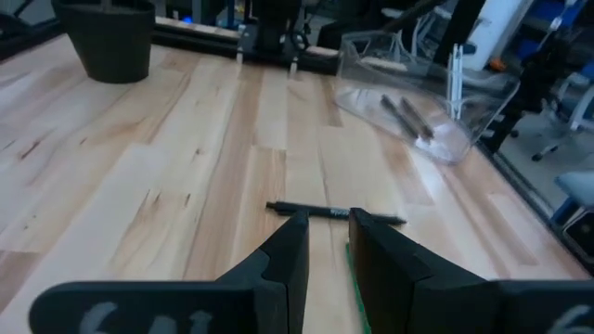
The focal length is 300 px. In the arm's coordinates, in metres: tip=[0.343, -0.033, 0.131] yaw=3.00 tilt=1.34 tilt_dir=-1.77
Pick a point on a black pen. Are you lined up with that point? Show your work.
Black pen: at (285, 208)
Going straight down, the gripper lands: below the picture
Gap right in the picture: about 0.001 m
Gap up in the picture: about 0.145 m
Picture right, in the arm's axes = (cos(yaw), sin(yaw)) = (cos(3.00), sin(3.00)) = (-0.990, 0.141)
Picture up, in the arm's axes = (-sin(yaw), cos(yaw)) = (-0.141, -0.990)
Move = gap right * picture right + gap up * picture up = 0.001 * (-0.990, 0.141) + 0.145 * (-0.141, -0.990) = (-0.021, -0.143) m
Target = tip + move = (0.343, -0.033) + (-0.021, -0.143) = (0.322, -0.176) m
Length of the move = sqrt((-0.021)^2 + (-0.143)^2) = 0.145 m
Lined up (within 0.02 m)? 0.145 >= 0.02, so no
